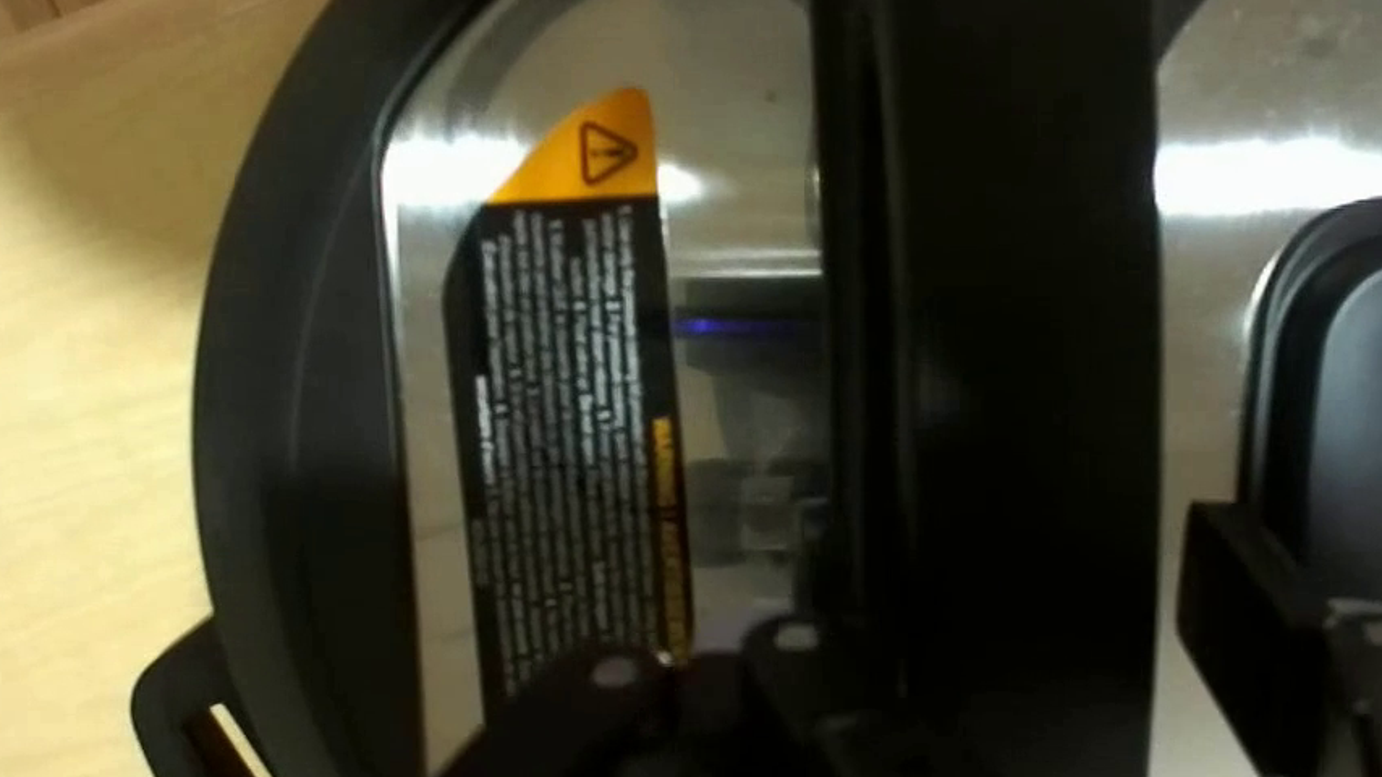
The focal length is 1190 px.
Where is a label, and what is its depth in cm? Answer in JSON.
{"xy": [555, 288], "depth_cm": 17.4}
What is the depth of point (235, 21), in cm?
44.2
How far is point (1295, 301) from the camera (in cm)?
18.5
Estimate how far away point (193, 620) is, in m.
0.489
